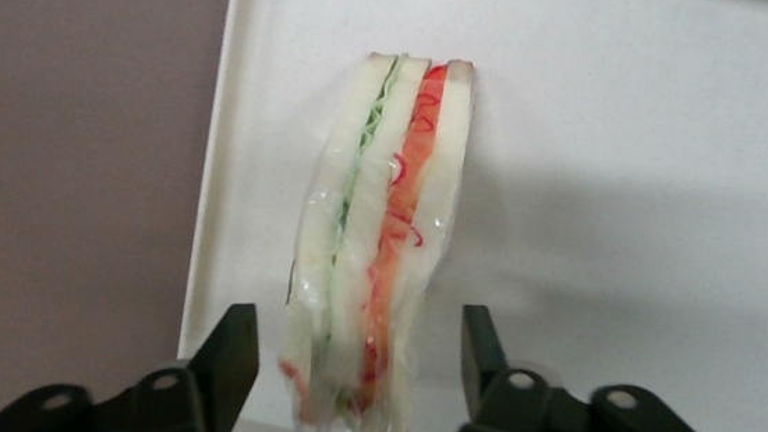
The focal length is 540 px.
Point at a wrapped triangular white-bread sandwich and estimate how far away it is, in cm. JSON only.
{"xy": [370, 245], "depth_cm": 17.1}
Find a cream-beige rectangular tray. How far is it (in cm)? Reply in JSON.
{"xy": [648, 160], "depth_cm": 23.7}
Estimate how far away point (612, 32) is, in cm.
23.1
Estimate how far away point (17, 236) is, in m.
0.263
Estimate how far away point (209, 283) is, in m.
0.258
